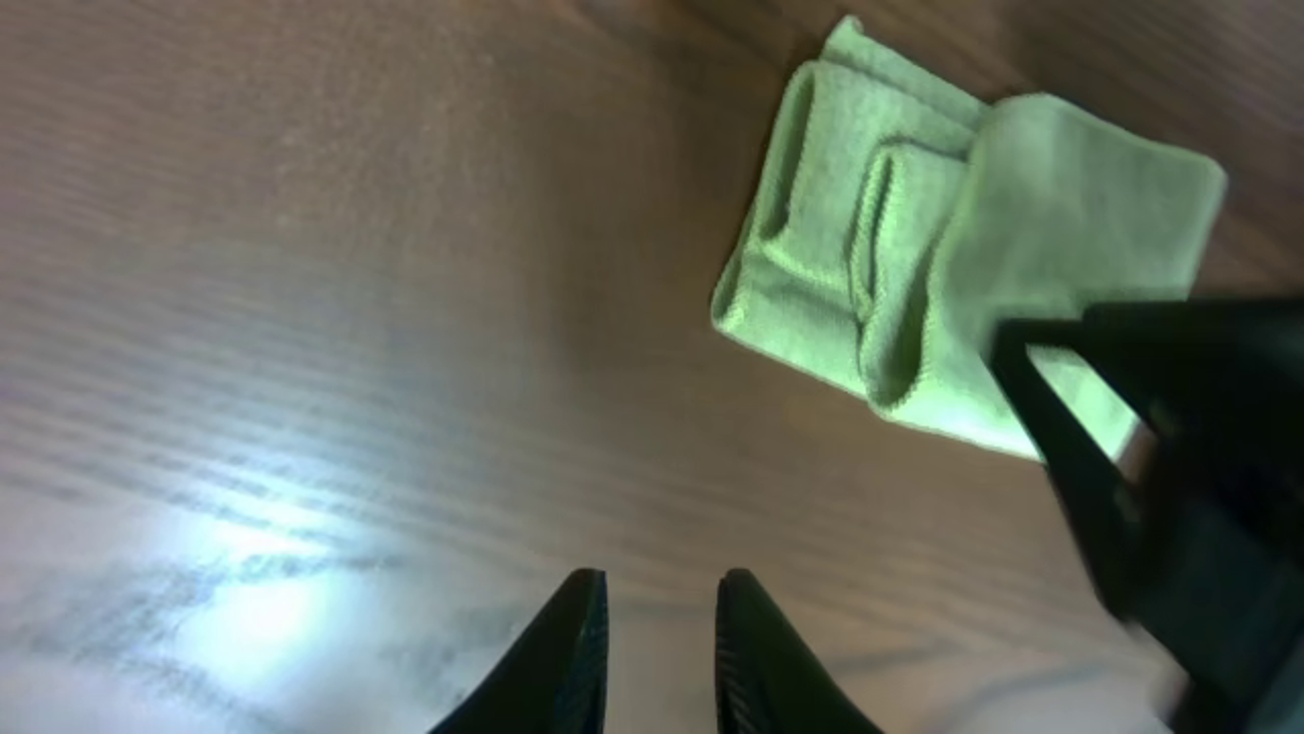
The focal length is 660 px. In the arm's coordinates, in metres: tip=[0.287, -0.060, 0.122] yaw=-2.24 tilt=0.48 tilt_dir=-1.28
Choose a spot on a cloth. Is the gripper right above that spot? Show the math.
Cloth: pixel (952, 213)
Spot straight below the gripper: (539, 443)
Error right in the image ≈ 0.140 m
Error up in the image ≈ 0.080 m
Image right, in the arm's axes = (cos(yaw), sin(yaw)) = (cos(-2.24), sin(-2.24)) = (-0.620, -0.784)
Image up, in the arm's axes = (-sin(yaw), cos(yaw)) = (0.784, -0.620)
Move = error right × image right + error up × image up = 0.140 × (-0.620, -0.784) + 0.080 × (0.784, -0.620) = (-0.024, -0.159) m
Goal = tip + move = (0.287, -0.060) + (-0.024, -0.159) = (0.263, -0.219) m
Length of the move = √((-0.024)² + (-0.159)²) = 0.161 m
Lined up (within 0.02 m)? 0.161 ≥ 0.02, so no
